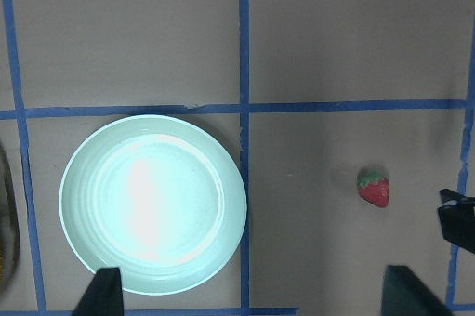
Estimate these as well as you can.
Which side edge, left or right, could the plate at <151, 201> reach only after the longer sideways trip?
right
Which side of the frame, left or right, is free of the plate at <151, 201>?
right
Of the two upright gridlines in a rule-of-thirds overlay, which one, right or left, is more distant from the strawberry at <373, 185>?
left
